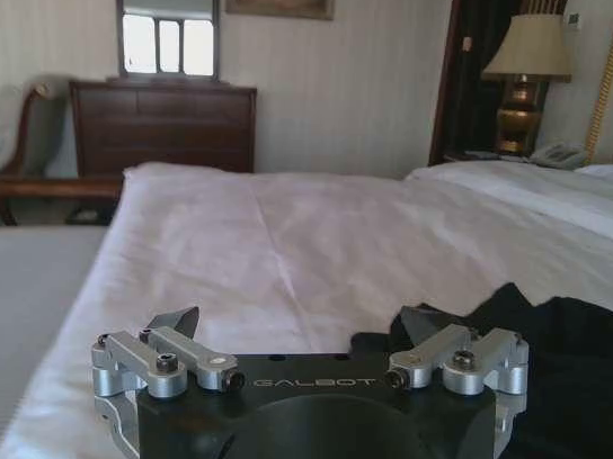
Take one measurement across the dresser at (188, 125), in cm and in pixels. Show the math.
Actual span ~ 110.4 cm
Endpoints: (74, 129), (253, 124)
Span in the image = sqrt((253 - 74)**2 + (129 - 124)**2) = 179 px
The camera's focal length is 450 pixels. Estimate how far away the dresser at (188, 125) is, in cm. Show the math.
Distance = focal length * actual span / span in the image = 450 * 110.4 / 179 = 277.5 cm
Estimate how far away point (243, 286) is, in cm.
66.9
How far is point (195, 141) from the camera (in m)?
2.86
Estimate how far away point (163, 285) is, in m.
0.67
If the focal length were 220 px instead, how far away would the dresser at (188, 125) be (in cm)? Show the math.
Distance = focal length * actual span / span in the image = 220 * 110.4 / 179 = 135.7 cm
